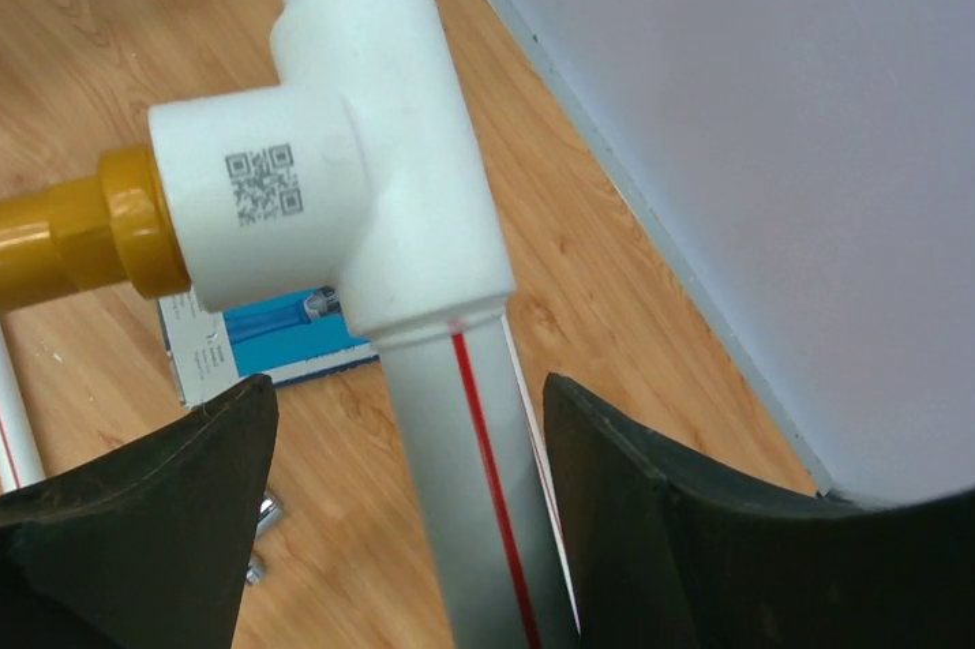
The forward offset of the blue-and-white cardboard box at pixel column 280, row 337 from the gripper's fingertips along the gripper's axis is 19.5 centimeters.
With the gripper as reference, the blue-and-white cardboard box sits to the left.
